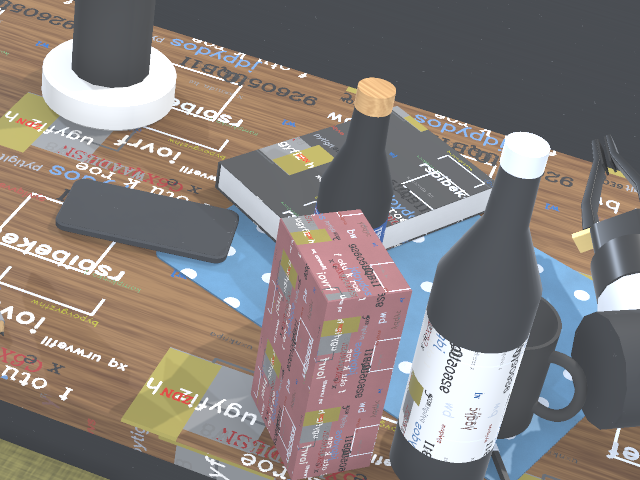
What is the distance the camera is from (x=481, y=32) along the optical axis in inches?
65.34

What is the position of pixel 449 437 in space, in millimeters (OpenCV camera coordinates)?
(95, 145, 1064)

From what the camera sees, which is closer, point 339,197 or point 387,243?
point 339,197

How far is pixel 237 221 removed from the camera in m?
1.330

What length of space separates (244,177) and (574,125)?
1.654 ft

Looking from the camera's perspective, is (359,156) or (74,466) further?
(74,466)

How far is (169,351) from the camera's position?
1191mm

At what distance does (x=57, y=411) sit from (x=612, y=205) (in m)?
0.617

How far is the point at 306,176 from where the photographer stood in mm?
1363

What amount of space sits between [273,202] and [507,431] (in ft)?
1.027

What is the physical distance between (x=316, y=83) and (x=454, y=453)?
0.595m

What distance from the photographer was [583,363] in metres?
1.154

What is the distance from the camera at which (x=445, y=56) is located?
1.692 m

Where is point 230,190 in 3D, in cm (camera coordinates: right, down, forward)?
(-8.4, -4.6, 136.3)

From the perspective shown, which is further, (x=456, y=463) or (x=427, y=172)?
(x=427, y=172)

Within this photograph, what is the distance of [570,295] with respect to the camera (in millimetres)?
1329

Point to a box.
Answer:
(328, 342)

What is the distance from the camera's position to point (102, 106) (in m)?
1.408
